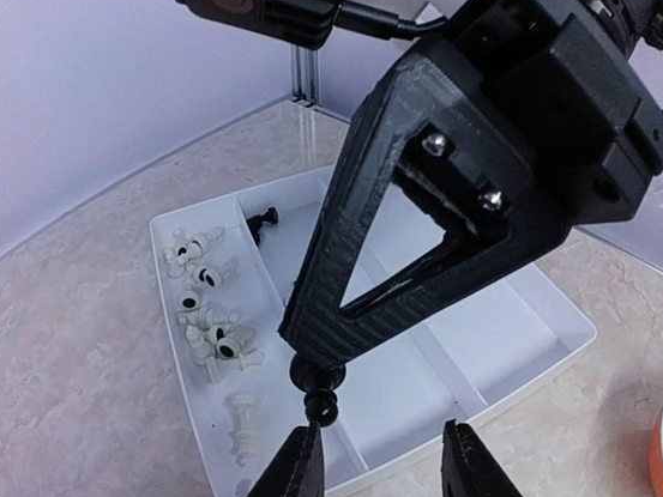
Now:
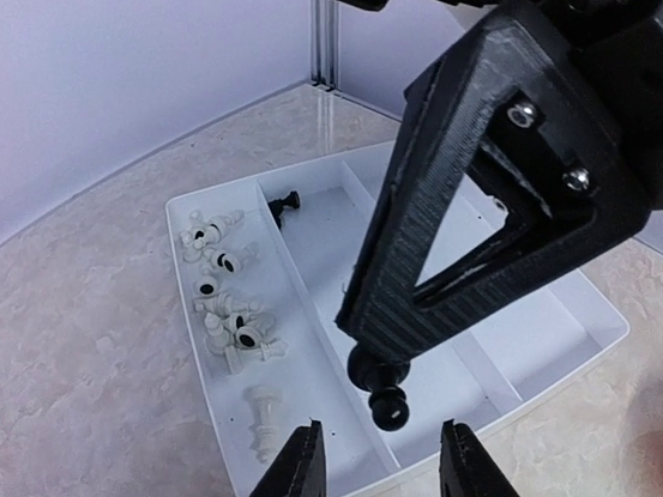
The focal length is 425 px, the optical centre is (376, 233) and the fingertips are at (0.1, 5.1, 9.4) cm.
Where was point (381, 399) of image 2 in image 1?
[314, 398]
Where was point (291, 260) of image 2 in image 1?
[268, 274]
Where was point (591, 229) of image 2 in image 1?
[507, 245]
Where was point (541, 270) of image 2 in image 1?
[459, 284]
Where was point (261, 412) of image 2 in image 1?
[240, 418]
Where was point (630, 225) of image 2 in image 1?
[549, 240]
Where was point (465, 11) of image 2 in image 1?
[400, 43]
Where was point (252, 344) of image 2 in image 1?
[231, 354]
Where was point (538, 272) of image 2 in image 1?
[457, 286]
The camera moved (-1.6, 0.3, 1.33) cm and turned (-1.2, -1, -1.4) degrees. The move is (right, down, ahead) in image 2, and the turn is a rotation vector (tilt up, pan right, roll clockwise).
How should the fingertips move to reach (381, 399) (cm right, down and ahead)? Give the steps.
Same point in image 1: (314, 398)
Lens distortion: too large to triangulate
Depth by eye ≈ 8.8 cm
Right of the camera ≈ 0.1 cm
Down from the camera ≈ 3.6 cm
From the fingertips = (right, down, depth) − fingertips = (0.1, 3.6, 8.8) − (0.1, 5.1, 9.4) = (0.0, -1.5, -0.6) cm
Between the fingers? maybe
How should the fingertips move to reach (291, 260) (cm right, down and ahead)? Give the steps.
Same point in image 1: (268, 274)
Lens distortion: too large to triangulate
Depth by eye ≈ 30.2 cm
Right of the camera = (x − centre x) × depth / focal length = (291 − 376) × 30.2 / 425 = -6.0 cm
Down from the camera = (y − centre y) × depth / focal length = (260 − 233) × 30.2 / 425 = 1.9 cm
From the fingertips = (right, down, depth) − fingertips = (-6.0, 1.9, 30.2) − (0.1, 5.1, 9.4) = (-6.1, -3.2, 20.8) cm
Between the fingers? no
